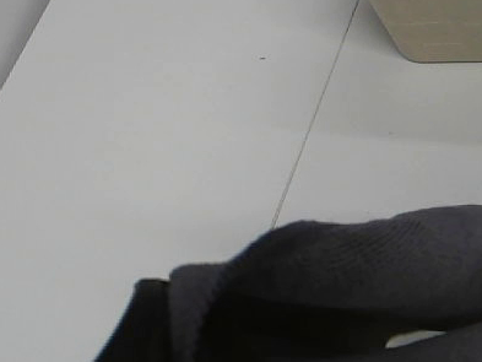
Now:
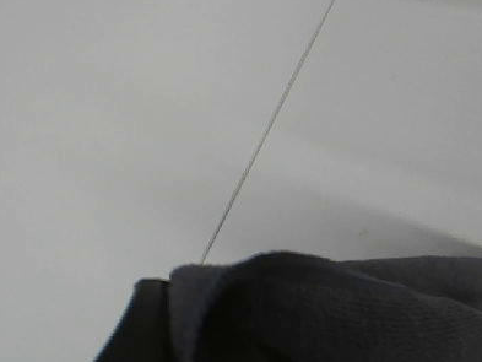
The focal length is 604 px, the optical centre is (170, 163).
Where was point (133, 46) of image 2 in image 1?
[122, 195]
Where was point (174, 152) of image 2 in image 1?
hidden
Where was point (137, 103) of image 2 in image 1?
[130, 251]
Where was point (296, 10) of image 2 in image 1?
[271, 153]
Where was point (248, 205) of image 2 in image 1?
hidden
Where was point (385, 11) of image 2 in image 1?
[353, 150]
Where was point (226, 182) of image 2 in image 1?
hidden
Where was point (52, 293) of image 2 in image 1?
out of view
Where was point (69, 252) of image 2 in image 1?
out of view
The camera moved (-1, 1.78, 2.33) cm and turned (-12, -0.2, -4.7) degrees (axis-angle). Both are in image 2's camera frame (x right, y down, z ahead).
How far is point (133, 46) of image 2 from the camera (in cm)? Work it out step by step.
Match in image 1: (122, 195)
Lens distortion: small
With the camera's turn undone = (122, 195) rotated by (12, 0.2, 4.7) degrees = (126, 64)
Disparity in y = 64 - 46 = 18 px
Pixels from centre = 64 - 163 = -99 px
Depth = (focal length * move down - pixels from centre * move ahead) / disparity = (604 * 1.78 - (-99) * 2.33) / 18 = (1075.12 - (-230.67)) / 18 = 1305.79 / 18 = 72.5 cm
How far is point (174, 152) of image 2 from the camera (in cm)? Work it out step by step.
Match in image 1: hidden, so can't triangulate
Depth ≈ 64.0 cm
